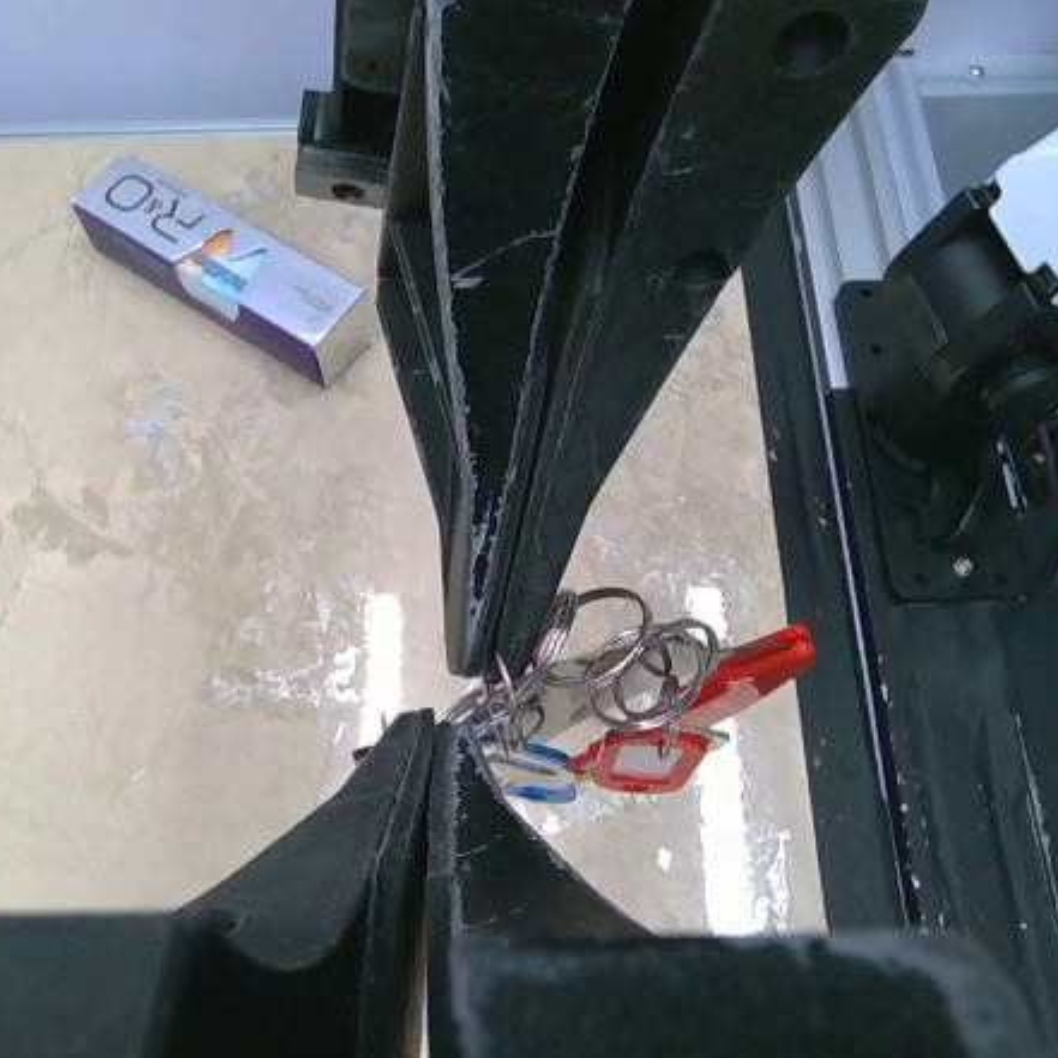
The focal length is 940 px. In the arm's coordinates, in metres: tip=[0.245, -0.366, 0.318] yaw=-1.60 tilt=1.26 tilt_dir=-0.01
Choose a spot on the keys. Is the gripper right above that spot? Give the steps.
Keys: at (644, 761)
Going straight down, the gripper lands at: (499, 904)
Gap right in the picture ≈ 0.039 m
Gap up in the picture ≈ 0.007 m
Picture right, in the arm's axes = (cos(yaw), sin(yaw)) = (cos(-1.60), sin(-1.60)) = (-0.029, -1.000)
Picture up, in the arm's axes = (-sin(yaw), cos(yaw)) = (1.000, -0.029)
Move = gap right × picture right + gap up × picture up = 0.039 × (-0.029, -1.000) + 0.007 × (1.000, -0.029) = (0.006, -0.039) m
Goal = tip + move = (0.245, -0.366) + (0.006, -0.039) = (0.251, -0.405) m
Length of the move = √(0.006² + (-0.039)²) = 0.039 m
Lined up (within 0.02 m)? 0.039 ≥ 0.02, so no
